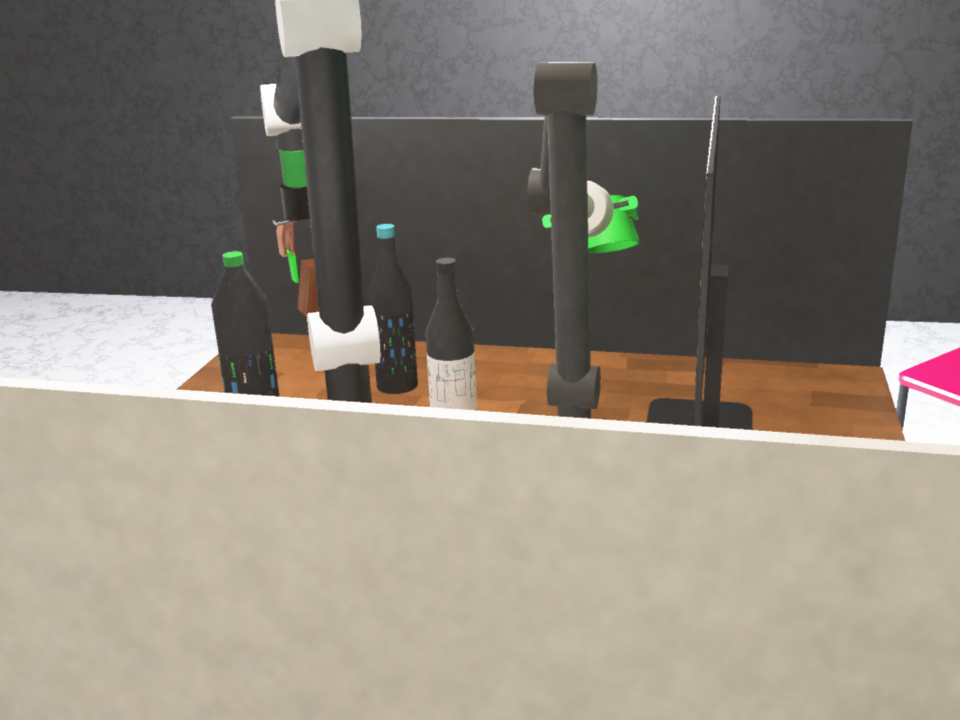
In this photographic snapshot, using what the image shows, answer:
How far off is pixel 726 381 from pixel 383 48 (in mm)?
3144

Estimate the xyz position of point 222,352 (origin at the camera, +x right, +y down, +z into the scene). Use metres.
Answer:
(-0.412, -0.012, 1.617)

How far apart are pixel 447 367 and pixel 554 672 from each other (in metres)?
0.60

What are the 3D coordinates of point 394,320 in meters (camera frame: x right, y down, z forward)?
(-0.149, -0.069, 1.766)

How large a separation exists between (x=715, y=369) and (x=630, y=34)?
120.02 inches

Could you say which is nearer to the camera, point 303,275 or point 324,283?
point 324,283

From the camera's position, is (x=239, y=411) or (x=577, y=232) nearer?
(x=239, y=411)

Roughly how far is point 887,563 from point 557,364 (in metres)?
0.59

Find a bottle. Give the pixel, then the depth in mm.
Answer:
(393, 319), 1765 mm

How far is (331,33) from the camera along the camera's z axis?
1.29 meters

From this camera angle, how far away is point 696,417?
1319 millimetres

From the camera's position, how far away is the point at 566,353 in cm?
141.4

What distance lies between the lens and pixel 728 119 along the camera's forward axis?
1.83 m

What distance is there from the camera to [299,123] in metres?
1.84

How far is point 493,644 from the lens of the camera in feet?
3.60

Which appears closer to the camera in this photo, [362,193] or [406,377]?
[406,377]

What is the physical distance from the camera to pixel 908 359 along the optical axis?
4139mm

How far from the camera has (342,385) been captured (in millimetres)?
1562
